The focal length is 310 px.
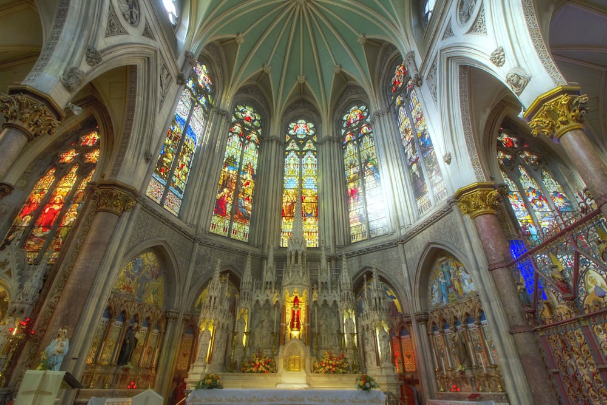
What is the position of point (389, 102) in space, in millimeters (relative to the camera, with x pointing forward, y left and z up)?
(16797, -4663, 5437)

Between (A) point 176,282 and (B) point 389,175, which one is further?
(B) point 389,175

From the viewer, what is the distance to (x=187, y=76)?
13.3m

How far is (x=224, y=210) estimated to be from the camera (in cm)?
1516

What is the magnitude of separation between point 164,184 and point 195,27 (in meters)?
7.48

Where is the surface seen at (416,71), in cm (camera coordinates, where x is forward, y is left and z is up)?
(1334, -488, 563)

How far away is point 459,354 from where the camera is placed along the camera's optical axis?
987 centimetres

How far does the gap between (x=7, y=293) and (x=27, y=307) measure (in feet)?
3.92

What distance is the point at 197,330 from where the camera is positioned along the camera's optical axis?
12000 millimetres

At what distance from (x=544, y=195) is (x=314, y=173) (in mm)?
10703

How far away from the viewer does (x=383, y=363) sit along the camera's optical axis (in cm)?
923

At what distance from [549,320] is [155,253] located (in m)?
12.0

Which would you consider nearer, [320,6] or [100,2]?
[100,2]

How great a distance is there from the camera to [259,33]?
18.2 metres

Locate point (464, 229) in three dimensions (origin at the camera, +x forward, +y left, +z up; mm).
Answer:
(9586, -4974, -846)

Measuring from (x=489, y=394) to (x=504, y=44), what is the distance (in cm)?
935

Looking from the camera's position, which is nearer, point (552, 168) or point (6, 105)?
point (6, 105)

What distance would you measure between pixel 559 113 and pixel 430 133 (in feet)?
19.2

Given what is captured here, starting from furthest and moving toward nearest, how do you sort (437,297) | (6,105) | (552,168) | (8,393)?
1. (552,168)
2. (437,297)
3. (8,393)
4. (6,105)

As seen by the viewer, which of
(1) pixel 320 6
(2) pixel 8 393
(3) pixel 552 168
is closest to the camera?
(2) pixel 8 393

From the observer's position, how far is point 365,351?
33.2 feet

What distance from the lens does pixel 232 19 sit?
1617 cm

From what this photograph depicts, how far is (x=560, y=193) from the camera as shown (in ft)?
41.9
